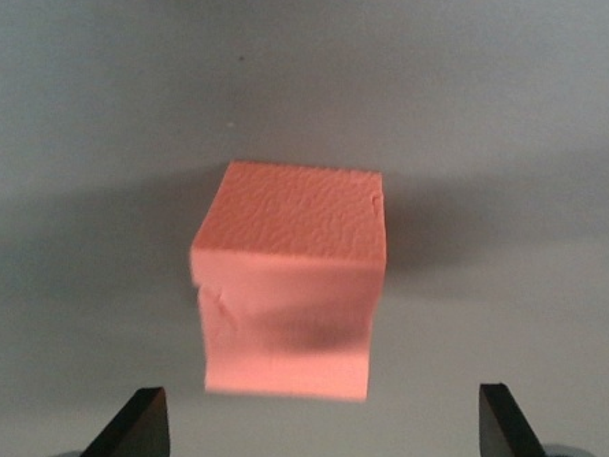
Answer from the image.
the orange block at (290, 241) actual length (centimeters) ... 8.7
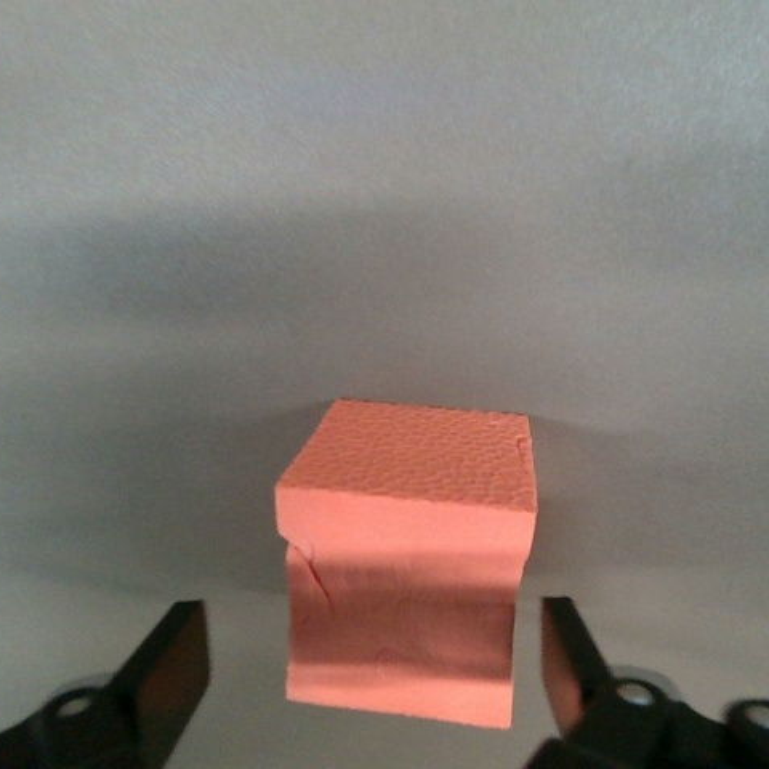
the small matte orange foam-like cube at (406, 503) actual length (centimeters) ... 8.1
